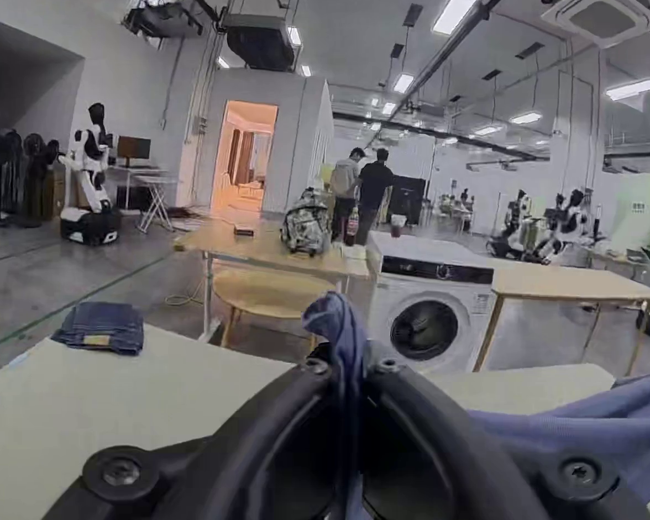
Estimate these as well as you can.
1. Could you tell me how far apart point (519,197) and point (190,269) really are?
6.48 meters
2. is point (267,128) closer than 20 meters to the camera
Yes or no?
yes
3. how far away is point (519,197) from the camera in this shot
It's about 5.93 meters away.
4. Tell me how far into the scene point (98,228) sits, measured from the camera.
Roughly 2.89 meters.
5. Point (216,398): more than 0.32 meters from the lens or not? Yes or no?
yes
